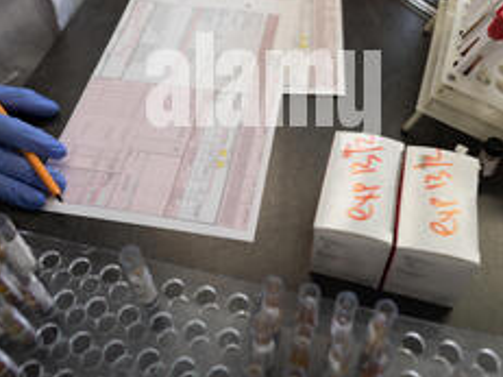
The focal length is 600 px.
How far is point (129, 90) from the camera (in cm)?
62.0
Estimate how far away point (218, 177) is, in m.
0.552
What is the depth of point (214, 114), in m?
0.600
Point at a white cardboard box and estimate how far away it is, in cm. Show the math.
Position in the image: (416, 208)
Endpoints: (325, 173), (477, 269)
Apparent size = √((477 - 325)² + (269 - 173)²) = 180 px
Physical size ≈ 14.0 cm
Depth = focal length × physical size / apparent size = 600 × 14.0 / 180 = 46.7 cm
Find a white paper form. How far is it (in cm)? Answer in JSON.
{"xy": [181, 149], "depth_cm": 57.2}
